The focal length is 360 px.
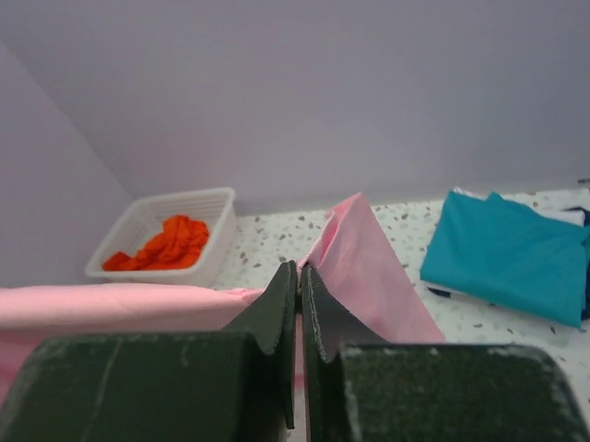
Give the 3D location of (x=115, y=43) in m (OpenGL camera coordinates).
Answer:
(-0.376, 0.369, -0.723)

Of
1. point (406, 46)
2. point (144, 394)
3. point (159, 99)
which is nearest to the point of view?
point (144, 394)

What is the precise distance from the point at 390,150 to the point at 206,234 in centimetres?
50.2

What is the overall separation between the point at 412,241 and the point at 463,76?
1.041ft

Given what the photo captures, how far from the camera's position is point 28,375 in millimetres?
32

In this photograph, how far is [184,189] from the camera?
39.19 inches

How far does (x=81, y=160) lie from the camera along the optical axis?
94.6 centimetres

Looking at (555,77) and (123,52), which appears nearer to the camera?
(555,77)

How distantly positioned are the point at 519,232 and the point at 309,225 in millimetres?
441

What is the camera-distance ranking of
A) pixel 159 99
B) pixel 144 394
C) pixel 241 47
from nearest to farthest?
pixel 144 394 → pixel 241 47 → pixel 159 99

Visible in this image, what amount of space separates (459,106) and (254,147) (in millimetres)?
437

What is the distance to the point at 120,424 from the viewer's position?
0.029 metres

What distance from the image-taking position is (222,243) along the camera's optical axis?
0.844m

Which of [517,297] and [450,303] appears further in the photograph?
[450,303]

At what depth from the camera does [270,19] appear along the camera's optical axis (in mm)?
624

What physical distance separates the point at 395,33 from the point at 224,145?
1.454ft

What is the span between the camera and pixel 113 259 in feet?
3.008

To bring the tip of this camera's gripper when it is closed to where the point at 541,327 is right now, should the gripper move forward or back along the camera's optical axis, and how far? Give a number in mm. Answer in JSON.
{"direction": "forward", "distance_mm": 396}

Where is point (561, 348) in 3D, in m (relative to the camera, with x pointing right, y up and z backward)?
(0.375, -0.176, -0.517)

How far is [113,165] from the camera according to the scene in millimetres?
992

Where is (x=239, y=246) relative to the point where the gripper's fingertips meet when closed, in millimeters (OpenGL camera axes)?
(-155, -31, -752)

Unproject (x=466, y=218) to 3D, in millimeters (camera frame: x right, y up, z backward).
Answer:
(288, 14, -632)

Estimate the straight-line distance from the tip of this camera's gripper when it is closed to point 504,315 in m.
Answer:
0.550

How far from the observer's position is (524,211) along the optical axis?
625 mm

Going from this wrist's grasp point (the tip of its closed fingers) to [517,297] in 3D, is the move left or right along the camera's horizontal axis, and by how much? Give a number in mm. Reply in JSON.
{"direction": "right", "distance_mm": 311}

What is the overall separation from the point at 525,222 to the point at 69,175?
1023 millimetres
